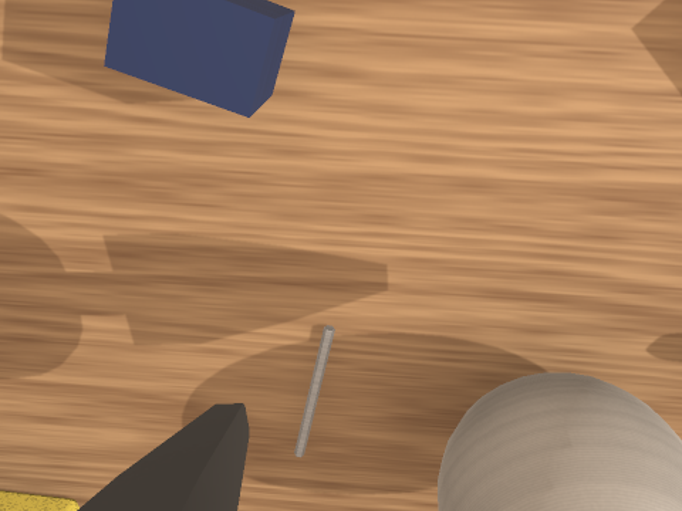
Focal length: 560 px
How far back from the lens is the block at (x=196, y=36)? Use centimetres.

11.1 centimetres.

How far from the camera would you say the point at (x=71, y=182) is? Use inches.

6.1 inches.

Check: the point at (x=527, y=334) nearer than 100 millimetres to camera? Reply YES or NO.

NO.

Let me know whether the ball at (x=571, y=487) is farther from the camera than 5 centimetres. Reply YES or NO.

YES.

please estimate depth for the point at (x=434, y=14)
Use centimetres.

12.6 centimetres.

